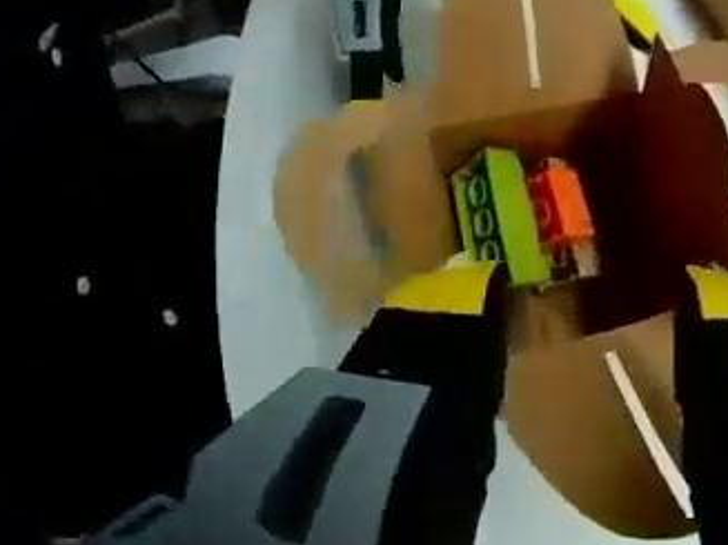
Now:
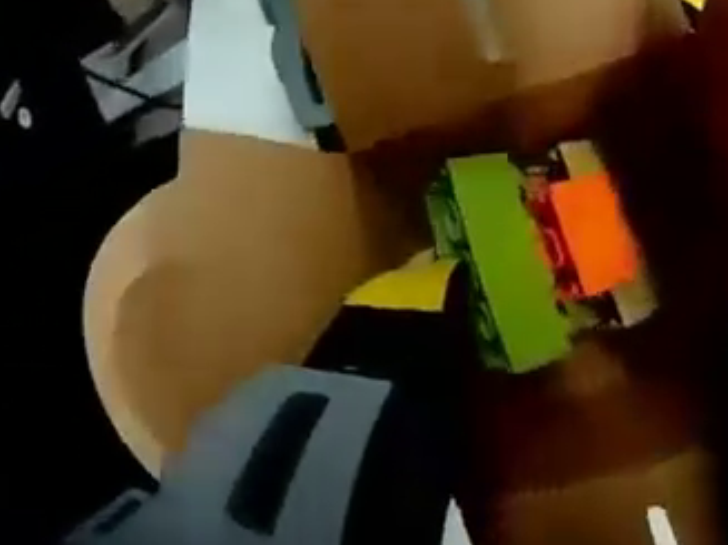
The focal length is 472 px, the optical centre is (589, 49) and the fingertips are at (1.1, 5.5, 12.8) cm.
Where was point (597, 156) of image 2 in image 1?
[567, 166]
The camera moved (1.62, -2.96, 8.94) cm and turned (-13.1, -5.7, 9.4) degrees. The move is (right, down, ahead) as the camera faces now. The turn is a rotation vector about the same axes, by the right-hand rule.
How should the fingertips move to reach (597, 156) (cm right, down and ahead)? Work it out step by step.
In image 1: (567, 166)
Lens distortion: small
With the camera's turn undone = (567, 166) rotated by (13.1, 5.7, -9.4) degrees = (624, 54)
Disparity in y = 54 - 156 = -102 px
Pixels from centre = 54 - 49 = 5 px
Depth = (focal length * move down - pixels from centre * move ahead) / disparity = (472 * (-2.96) - 5 * 8.94) / (-102) = (-1397.12 - 44.7) / (-102) = -1441.82 / (-102) = 14.1 cm
Right of the camera = (x - centre x) * depth / focal length = (597 - 589) * 14.1 / 472 = 0.2 cm
Down from the camera = (y - centre y) * depth / focal length = (156 - 49) * 14.1 / 472 = 3.2 cm
From the fingertips = (right, down, depth) - fingertips = (0.2, 3.2, 14.1) - (1.1, 5.5, 12.8) = (-0.9, -2.3, 1.3) cm
Between the fingers? no
